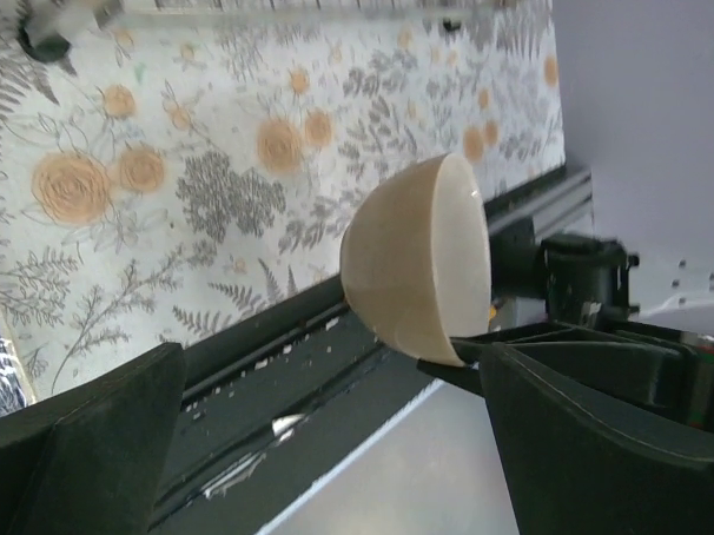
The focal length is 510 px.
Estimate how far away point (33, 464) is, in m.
0.074
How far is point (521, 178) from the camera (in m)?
0.623
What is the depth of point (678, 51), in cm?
63.9
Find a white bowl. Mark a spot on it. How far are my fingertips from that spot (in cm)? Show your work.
Where the fingertips would meet: pixel (335, 345), depth ≈ 14.9 cm
White bowl: pixel (415, 245), depth ≈ 23.3 cm
Ahead = object depth − fingertip depth = 23.3 − 14.9 = 8.4 cm
Right of the fingertips ≈ 3.5 cm
Down from the fingertips ≈ -3.5 cm
Distance = √(ahead² + right² + down²) = √(8.4² + 3.5² + (-3.5)²) = 9.7 cm
